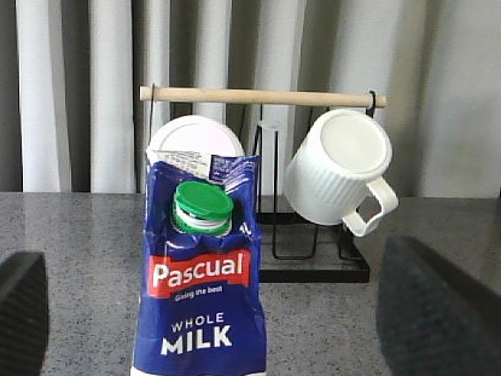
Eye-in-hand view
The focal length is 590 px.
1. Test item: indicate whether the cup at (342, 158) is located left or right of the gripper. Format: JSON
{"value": "right"}
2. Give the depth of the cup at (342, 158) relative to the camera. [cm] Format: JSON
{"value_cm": 53.1}
